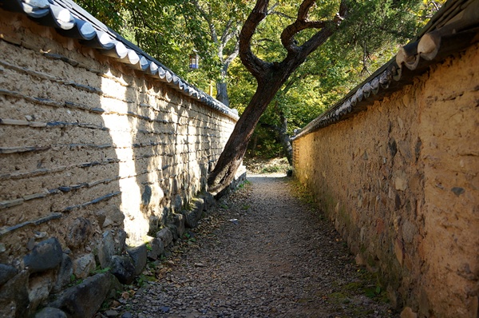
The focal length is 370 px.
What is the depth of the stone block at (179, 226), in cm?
576.2
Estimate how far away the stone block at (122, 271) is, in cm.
364.3
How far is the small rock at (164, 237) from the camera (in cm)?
507.0
